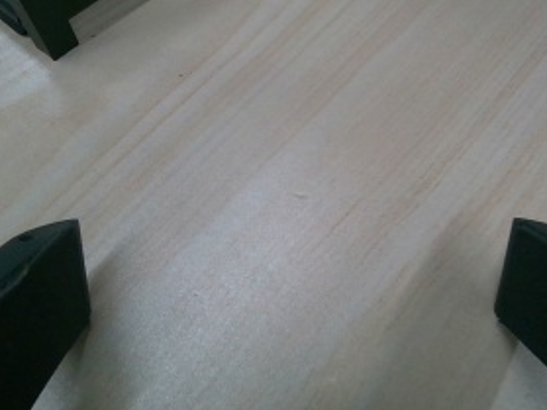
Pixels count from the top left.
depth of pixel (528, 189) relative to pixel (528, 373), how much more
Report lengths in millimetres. Around 36 mm.
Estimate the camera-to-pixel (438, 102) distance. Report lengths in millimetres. Around 168 mm.
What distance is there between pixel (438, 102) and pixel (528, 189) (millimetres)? Around 45 mm.
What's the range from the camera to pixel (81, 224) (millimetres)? Around 143 mm.
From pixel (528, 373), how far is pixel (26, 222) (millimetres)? Around 160 mm.
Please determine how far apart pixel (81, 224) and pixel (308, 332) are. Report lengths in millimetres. Around 84 mm.
